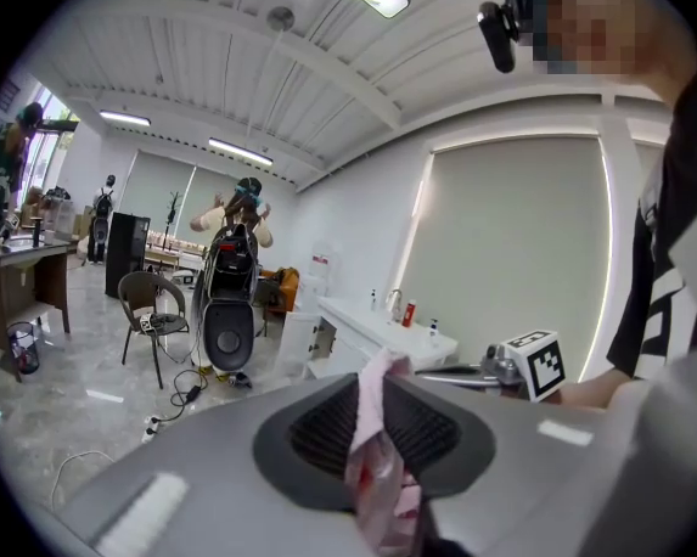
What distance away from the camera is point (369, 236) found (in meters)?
1.95

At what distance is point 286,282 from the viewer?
3.13m

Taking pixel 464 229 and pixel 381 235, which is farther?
pixel 381 235

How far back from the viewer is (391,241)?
168.2 cm

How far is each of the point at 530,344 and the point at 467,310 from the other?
116.3 cm

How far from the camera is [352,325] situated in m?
1.10

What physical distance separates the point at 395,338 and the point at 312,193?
3.74 m

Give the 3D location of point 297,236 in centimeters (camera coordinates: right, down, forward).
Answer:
(-111.4, -91.5, 389.0)

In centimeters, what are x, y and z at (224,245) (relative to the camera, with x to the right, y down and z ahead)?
(-70.2, -19.3, 93.3)

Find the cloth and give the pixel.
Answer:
(381, 463)

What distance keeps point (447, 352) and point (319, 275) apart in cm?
176.6

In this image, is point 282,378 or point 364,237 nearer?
point 282,378

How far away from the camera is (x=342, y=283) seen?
218.0cm

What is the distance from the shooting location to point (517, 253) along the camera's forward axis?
35.87 inches

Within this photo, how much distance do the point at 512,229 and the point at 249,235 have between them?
5.618ft

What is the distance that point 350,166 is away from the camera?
2662mm

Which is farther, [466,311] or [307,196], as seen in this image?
[307,196]

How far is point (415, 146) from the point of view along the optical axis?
1645mm
